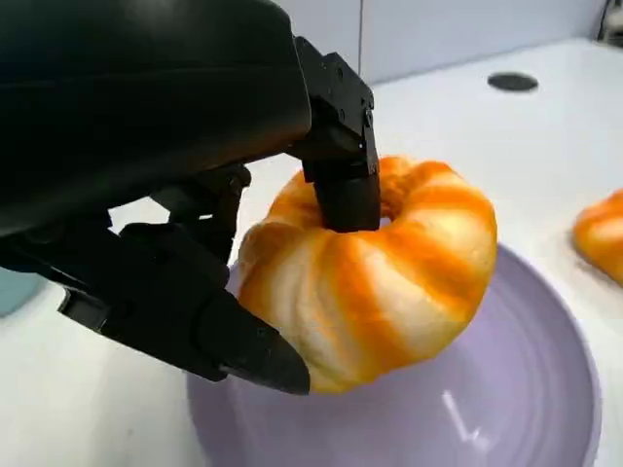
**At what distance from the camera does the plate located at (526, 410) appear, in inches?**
7.2 in

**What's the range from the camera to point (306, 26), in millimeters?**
380 mm

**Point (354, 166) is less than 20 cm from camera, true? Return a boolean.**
True

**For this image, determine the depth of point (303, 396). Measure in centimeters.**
19.7 cm

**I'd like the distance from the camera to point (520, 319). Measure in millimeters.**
213 mm

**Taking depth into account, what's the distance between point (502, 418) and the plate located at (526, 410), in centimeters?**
1.2 cm

